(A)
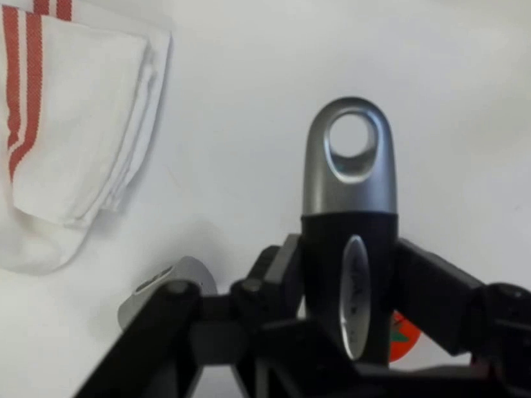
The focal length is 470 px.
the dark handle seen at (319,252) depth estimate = 15.5 cm
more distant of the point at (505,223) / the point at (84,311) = The point at (84,311)
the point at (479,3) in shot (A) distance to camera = 31.9 cm
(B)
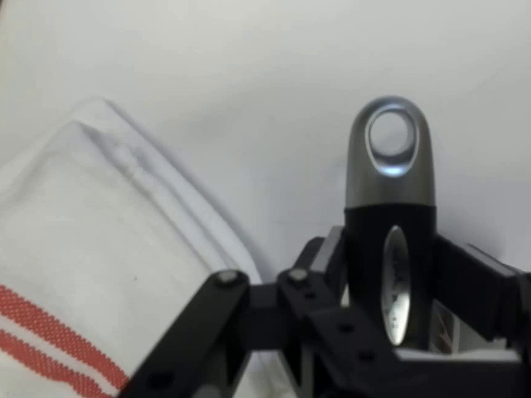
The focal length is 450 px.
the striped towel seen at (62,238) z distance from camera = 20.0 cm
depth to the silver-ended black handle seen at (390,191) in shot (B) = 14.7 cm
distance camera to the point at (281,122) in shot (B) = 21.0 cm
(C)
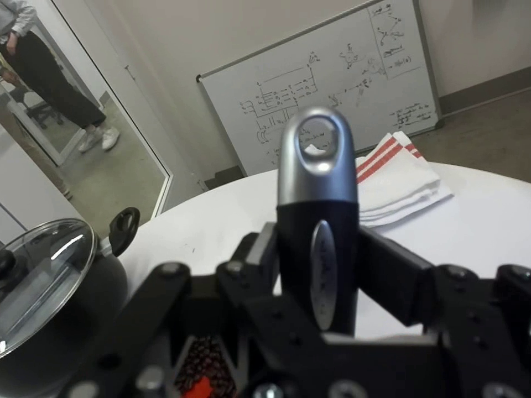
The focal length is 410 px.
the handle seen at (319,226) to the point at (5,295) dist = 59.1 cm
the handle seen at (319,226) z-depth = 15.1 cm
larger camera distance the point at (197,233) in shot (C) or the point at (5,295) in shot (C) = The point at (197,233) in shot (C)
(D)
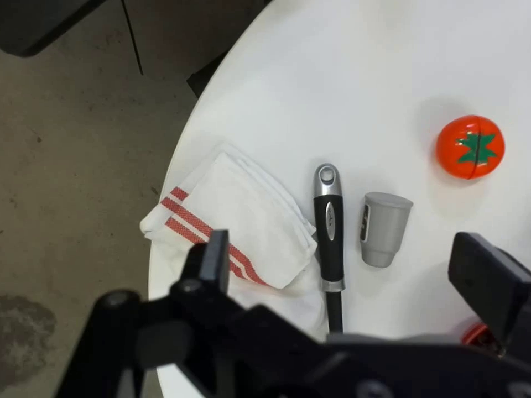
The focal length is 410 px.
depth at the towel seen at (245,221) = 42.5 cm
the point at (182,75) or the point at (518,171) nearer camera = The point at (518,171)
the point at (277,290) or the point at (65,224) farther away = The point at (65,224)
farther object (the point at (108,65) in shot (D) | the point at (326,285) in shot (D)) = The point at (108,65) in shot (D)
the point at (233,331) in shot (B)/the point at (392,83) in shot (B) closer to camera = The point at (233,331) in shot (B)
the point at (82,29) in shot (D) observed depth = 124.5 cm
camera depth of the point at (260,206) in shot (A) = 35.9 cm
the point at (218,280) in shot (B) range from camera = 12.5 cm
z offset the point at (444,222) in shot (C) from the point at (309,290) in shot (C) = 34.5 cm
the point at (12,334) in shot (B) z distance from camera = 21.0 cm
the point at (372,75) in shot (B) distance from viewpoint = 20.0 cm
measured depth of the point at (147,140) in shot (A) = 35.2 cm
